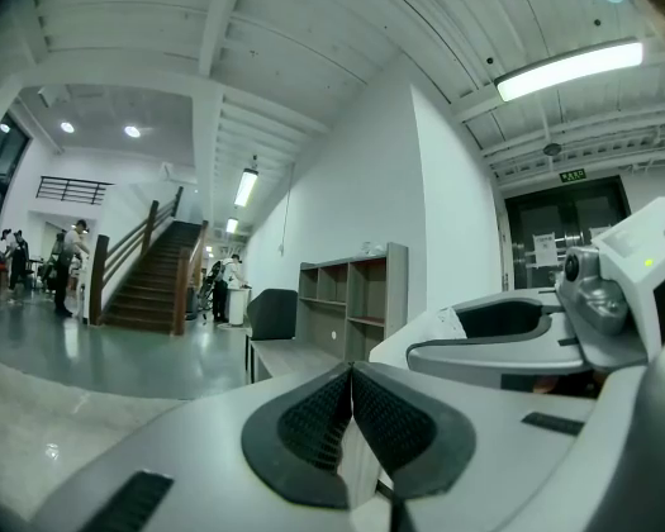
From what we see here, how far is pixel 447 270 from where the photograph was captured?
31.13 inches

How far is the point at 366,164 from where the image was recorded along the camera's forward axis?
43.23 inches

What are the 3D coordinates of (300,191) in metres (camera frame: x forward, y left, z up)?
(2.055, 0.358, 0.826)

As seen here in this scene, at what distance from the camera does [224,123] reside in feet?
5.752

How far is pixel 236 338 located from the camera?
2.666 meters

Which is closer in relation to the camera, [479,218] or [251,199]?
[479,218]

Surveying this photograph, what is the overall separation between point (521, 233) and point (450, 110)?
2109 millimetres

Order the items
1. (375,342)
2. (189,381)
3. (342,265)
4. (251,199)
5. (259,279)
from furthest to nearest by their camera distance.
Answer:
(251,199) → (259,279) → (189,381) → (342,265) → (375,342)

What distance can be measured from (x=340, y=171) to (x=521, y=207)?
2840mm

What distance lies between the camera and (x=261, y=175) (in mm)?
2856

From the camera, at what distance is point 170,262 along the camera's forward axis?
350.4cm

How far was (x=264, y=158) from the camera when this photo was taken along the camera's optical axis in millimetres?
2461

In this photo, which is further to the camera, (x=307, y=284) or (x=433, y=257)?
(x=307, y=284)

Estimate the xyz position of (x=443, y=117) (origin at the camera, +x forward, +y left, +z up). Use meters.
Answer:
(1.086, -0.814, 1.128)

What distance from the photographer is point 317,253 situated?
1512mm

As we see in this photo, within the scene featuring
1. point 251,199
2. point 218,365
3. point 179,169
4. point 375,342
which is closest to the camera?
point 375,342

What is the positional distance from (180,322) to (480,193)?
3923mm

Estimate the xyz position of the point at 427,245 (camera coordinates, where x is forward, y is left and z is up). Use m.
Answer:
(0.713, -0.381, 0.086)

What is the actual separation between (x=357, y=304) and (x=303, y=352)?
1.670 feet

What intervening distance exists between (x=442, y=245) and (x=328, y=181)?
1.075m

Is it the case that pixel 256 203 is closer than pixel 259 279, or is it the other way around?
pixel 259 279

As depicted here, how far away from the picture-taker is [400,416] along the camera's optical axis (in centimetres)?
6.1

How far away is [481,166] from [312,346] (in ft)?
7.662
